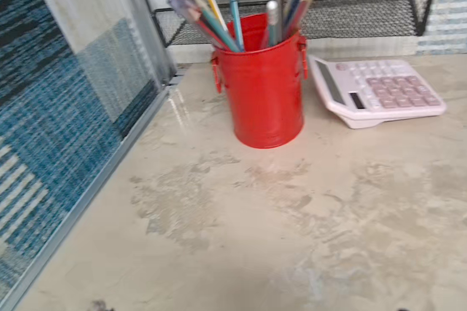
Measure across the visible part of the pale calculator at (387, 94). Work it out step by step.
Actual size ≈ 14.7 cm
Opposite edges: (317, 91), (440, 97)
Size in pixels = √((440 - 317)² + (97 - 91)²) = 123 px
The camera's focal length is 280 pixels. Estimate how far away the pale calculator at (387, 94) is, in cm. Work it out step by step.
Depth = focal length × actual size / size in pixels = 280 × 14.7 / 123 = 33.5 cm
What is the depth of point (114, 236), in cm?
29.0
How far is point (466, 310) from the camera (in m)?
0.197
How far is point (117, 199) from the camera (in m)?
0.324
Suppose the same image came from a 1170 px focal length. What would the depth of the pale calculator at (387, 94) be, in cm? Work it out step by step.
Depth = focal length × actual size / size in pixels = 1170 × 14.7 / 123 = 139.8 cm
